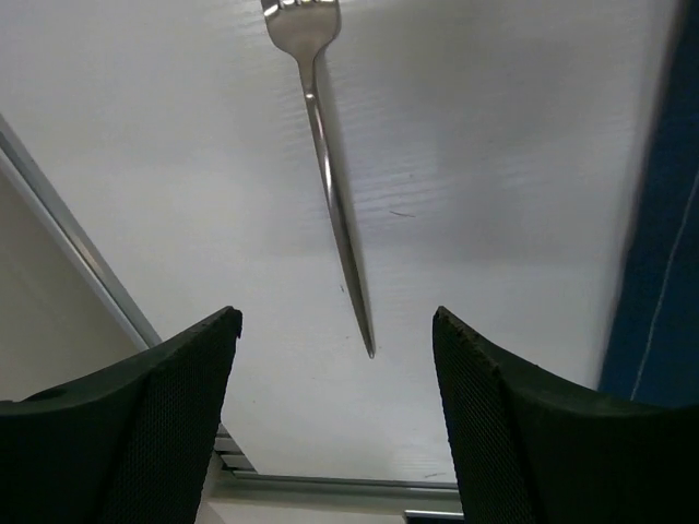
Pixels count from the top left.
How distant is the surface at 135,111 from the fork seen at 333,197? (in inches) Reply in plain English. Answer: About 3.6 inches, straight-line.
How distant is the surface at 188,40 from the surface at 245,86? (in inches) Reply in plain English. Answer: About 1.0 inches, straight-line.
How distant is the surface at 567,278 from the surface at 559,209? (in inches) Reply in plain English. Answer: About 1.5 inches, straight-line.
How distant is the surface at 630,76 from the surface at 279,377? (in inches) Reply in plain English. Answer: About 9.5 inches, straight-line.
